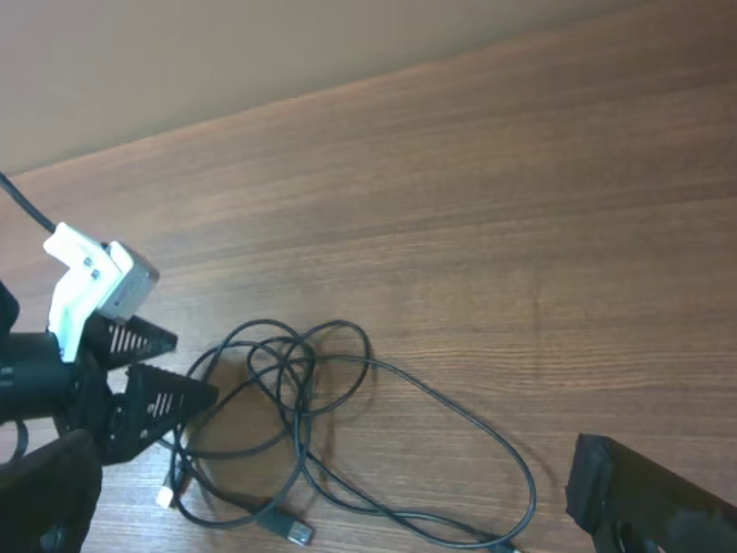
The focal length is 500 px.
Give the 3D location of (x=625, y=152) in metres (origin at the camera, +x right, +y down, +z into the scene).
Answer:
(0.212, -0.102, 0.420)

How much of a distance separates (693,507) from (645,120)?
440 millimetres

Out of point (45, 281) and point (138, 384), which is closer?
point (138, 384)

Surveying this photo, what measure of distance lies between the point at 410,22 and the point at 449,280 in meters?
0.31

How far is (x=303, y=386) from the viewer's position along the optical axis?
397 millimetres

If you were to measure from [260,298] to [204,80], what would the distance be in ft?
1.05

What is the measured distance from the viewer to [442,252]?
0.42 meters

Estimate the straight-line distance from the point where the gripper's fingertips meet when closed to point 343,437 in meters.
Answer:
0.28

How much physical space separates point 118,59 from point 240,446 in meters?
0.48

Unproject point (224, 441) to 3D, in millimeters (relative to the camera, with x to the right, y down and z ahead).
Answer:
(-115, 132, 393)

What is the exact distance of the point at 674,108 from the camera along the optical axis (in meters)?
0.43

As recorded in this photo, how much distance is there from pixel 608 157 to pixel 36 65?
25.72 inches

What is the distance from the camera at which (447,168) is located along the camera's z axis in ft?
1.55

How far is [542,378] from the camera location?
1.133ft

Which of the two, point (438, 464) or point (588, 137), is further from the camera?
point (588, 137)

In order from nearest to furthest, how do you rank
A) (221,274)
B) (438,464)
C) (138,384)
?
1. (138,384)
2. (438,464)
3. (221,274)

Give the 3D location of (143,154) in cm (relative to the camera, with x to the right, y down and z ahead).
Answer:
(-30.2, -16.4, 65.1)

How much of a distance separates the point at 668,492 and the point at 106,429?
0.31 meters

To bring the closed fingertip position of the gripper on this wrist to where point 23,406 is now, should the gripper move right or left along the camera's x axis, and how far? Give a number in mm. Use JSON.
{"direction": "left", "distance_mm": 199}

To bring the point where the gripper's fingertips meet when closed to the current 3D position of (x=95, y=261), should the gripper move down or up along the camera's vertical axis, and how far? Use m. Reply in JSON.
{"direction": "up", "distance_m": 0.044}

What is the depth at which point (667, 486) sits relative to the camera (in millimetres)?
73

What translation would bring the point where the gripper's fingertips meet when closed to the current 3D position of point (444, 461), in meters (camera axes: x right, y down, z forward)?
(0.056, 0.090, 0.242)

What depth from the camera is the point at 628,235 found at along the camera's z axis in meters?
0.38

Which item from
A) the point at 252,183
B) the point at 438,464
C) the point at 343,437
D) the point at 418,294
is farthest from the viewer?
the point at 252,183

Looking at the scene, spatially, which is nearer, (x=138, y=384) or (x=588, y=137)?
(x=138, y=384)

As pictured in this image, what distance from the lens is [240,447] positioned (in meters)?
0.39

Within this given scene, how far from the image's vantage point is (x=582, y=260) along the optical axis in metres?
0.38
